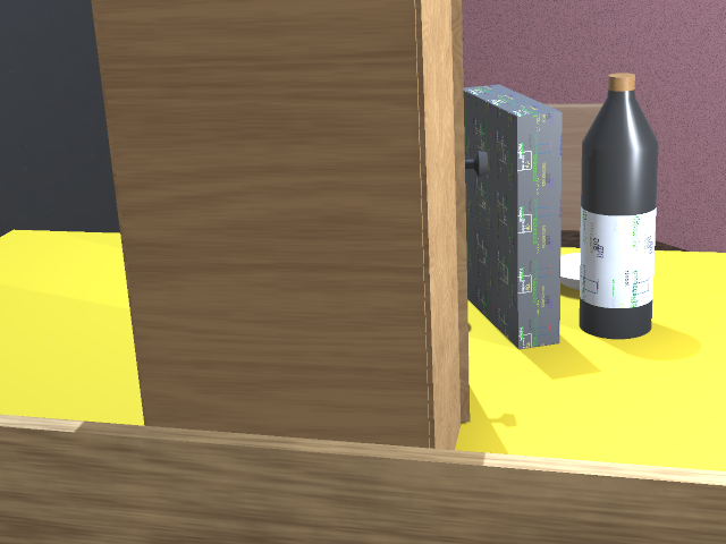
Q1. Out of the spot at pixel (638, 263) and the spot at pixel (278, 241), which is closer in?
A1. spot at pixel (278, 241)

Q2. Find the depth of the spot at pixel (298, 391). (Unit: m) Leave out the unit.
A2. 0.98

Q3. Which is more close to camera, the spot at pixel (447, 278) or the spot at pixel (541, 334)?
A3. spot at pixel (447, 278)

Q4. What's the spatial distance between the bottle at (618, 217) and the box at (514, 213)? (Unit: m) Leave out the unit.
A4. 0.12

Q5. Is it the spot at pixel (335, 229) or the spot at pixel (543, 272) that's closer to the camera?
A5. spot at pixel (335, 229)

Q6. How far does the spot at pixel (298, 391) sit from the spot at pixel (447, 278)? (Unit: m) Leave out the unit.
A6. 0.18

Q7. Let me know the depth of the box at (514, 213). (Unit: m) Leave out the unit.
A7. 1.30

Q8. Please tell me the depth of the bottle at (618, 217) as seen from the camera. (Unit: m) Leave out the unit.
A8. 1.32

